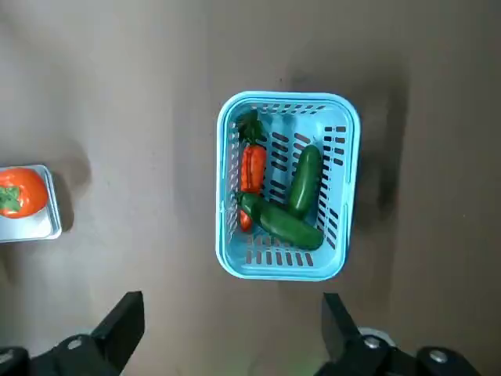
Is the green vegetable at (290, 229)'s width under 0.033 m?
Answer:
no
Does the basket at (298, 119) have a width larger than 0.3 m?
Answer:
no
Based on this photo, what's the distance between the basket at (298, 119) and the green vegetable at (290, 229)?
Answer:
0.20 m
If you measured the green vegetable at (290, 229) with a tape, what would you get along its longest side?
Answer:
0.16 m
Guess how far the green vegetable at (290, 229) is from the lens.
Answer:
0.52 m
